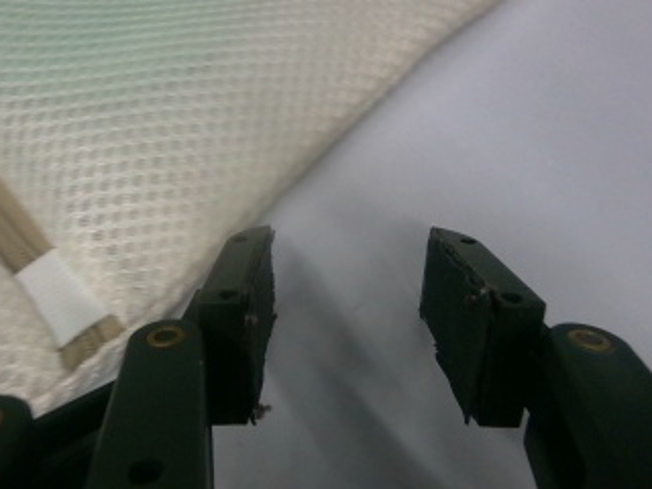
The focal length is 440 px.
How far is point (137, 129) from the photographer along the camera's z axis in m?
0.130

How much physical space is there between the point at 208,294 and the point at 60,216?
72 mm

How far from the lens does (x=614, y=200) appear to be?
134mm

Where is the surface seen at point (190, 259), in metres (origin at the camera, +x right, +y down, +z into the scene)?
(-0.034, 0.004, 0.108)

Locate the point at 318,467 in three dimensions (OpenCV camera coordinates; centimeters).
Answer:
(-0.2, 5.2, 10.2)

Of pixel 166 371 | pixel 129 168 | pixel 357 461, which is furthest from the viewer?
pixel 129 168

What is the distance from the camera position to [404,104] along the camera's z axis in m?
0.141

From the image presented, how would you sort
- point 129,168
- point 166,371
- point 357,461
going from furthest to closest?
point 129,168 → point 357,461 → point 166,371

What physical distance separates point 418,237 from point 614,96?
0.086 m

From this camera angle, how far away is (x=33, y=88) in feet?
0.435

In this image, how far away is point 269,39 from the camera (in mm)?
143

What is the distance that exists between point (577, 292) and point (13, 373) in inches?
5.57

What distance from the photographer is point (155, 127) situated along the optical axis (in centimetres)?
13.0

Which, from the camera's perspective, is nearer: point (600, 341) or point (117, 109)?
point (600, 341)

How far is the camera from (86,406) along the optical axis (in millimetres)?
61

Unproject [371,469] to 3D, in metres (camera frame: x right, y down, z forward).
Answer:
(0.011, 0.052, 0.103)

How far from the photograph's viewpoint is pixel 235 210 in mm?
123

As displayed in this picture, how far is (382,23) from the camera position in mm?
147

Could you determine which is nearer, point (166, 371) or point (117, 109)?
point (166, 371)

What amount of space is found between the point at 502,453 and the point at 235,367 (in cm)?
7.2

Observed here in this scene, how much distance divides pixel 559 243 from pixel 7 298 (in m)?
0.150

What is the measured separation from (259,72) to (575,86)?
0.104m

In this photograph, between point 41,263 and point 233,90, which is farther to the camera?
point 233,90
